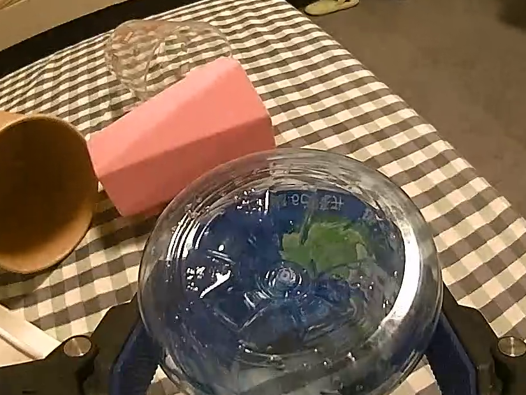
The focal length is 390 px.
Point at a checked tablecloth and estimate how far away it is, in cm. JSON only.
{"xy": [372, 127], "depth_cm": 25.9}
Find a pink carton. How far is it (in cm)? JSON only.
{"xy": [180, 139], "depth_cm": 19.1}
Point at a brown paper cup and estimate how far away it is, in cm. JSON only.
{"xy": [21, 191], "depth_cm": 21.2}
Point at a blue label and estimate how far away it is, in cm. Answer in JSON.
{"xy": [289, 293], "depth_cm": 8.2}
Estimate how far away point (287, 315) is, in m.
0.080
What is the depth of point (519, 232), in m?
0.196
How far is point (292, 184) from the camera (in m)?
0.098
